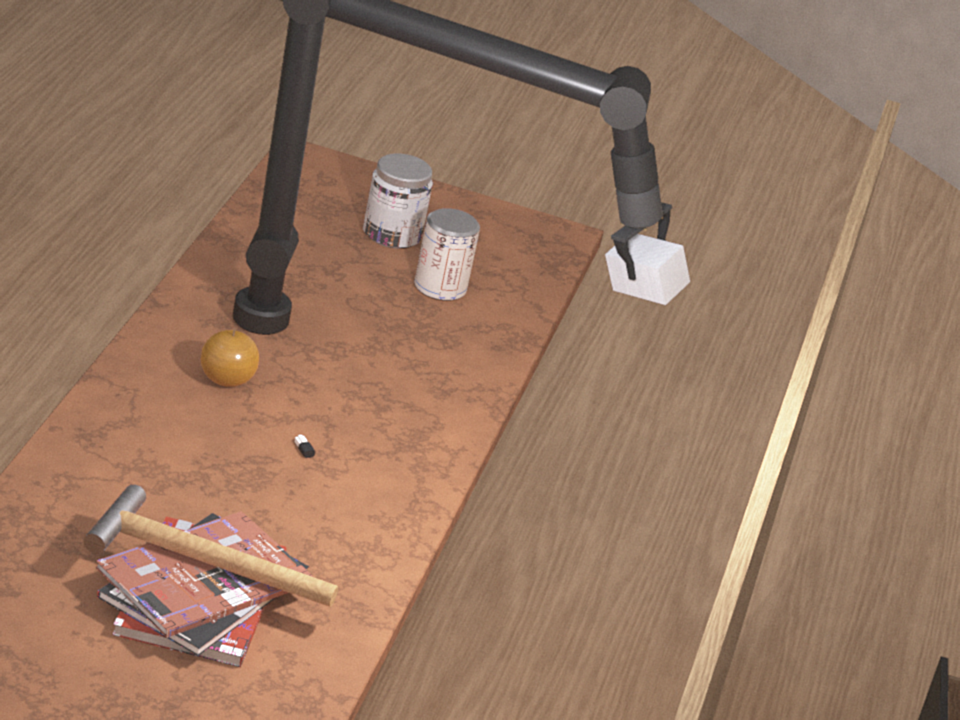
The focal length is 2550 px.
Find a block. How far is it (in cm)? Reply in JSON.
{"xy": [650, 269], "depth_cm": 323.6}
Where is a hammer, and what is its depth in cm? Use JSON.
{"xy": [199, 549], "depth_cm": 287.5}
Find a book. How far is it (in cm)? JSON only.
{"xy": [193, 582], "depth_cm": 285.5}
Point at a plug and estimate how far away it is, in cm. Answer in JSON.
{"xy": [305, 447], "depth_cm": 315.9}
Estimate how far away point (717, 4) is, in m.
6.208
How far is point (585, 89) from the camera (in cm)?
313.8
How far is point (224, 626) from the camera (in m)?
2.816
